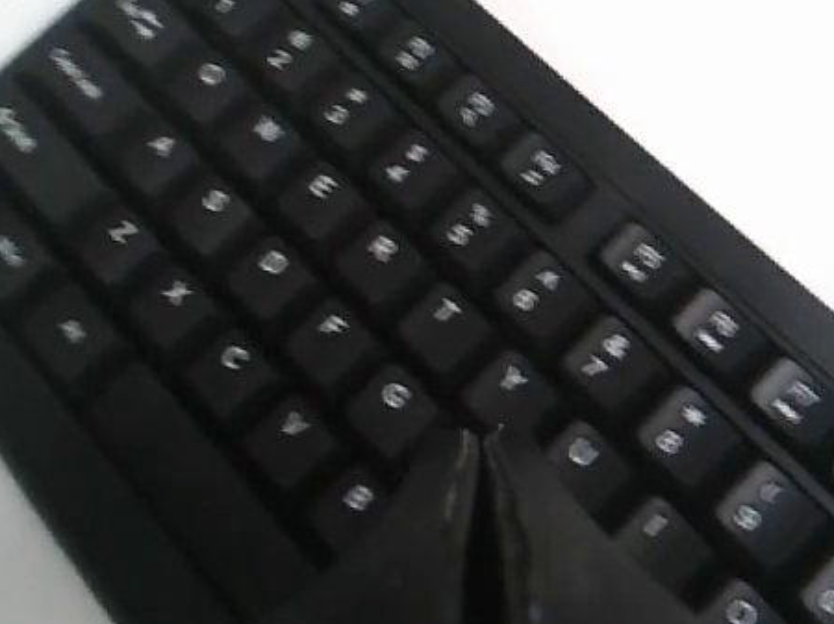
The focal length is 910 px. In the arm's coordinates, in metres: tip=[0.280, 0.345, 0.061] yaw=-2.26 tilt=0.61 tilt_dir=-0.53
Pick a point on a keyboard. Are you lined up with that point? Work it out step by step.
Keyboard: pixel (277, 221)
Where the gripper would land if lowered vertically: (500, 536)
Offset right in the image ~ -0.048 m
Offset up in the image ~ 0.064 m
Image right, in the arm's axes = (cos(yaw), sin(yaw)) = (cos(-2.26), sin(-2.26)) = (-0.636, -0.772)
Image up, in the arm's axes = (-sin(yaw), cos(yaw)) = (0.772, -0.636)
Move = offset right * image right + offset up * image up = -0.048 * (-0.636, -0.772) + 0.064 * (0.772, -0.636) = (0.080, -0.004) m
Goal = tip + move = (0.280, 0.345) + (0.080, -0.004) = (0.360, 0.341) m
Distance to move = sqrt(0.080**2 + (-0.004)**2) = 0.080 m
Lined up (within 0.02 m)? 0.080 >= 0.02, so no
